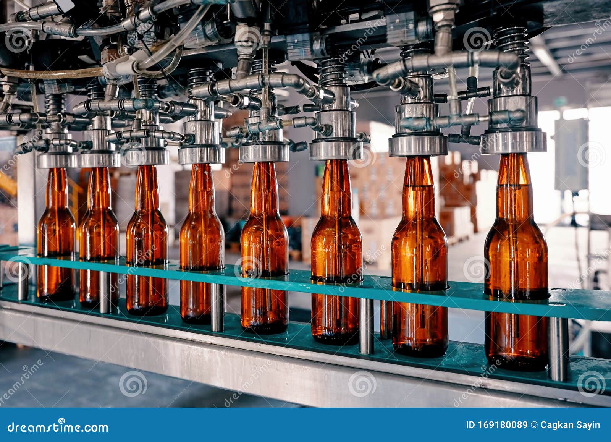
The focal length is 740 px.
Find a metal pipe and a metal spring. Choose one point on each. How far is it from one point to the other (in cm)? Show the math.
Metal pipe: pixel (446, 61), depth ≈ 65.3 cm
Metal spring: pixel (513, 41), depth ≈ 71.5 cm
Offset across the image ≈ 8.2 cm
Depth offset = 71.5 − 65.3 = 6.2 cm
Total distance = √(offset across the image² + depth offset²) = √(8.2² + 6.2²) = 10.3 cm
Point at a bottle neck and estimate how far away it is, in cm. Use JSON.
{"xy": [514, 189], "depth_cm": 75.1}
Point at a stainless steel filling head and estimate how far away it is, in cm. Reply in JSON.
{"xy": [513, 141], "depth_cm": 71.5}
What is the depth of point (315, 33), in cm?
79.3
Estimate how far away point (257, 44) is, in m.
0.771
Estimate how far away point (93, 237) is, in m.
1.028
